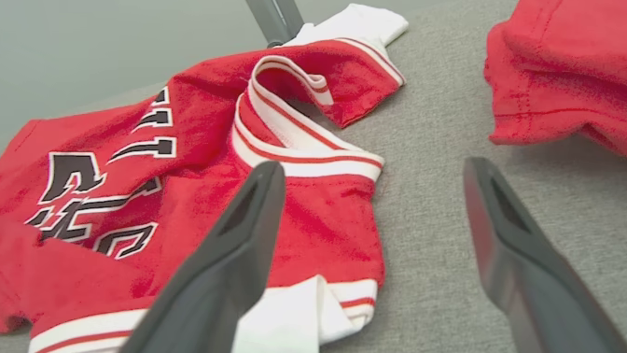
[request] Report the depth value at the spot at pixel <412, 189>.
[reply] About 23.4 cm from the camera.
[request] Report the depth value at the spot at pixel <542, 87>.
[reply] About 18.9 cm from the camera.
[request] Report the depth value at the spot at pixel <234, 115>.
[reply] About 31.0 cm from the camera.
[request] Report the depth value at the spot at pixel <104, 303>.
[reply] About 23.3 cm from the camera.
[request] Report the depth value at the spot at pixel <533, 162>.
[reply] About 21.6 cm from the camera.
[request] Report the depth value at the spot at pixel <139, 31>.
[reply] About 79.8 cm from the camera.
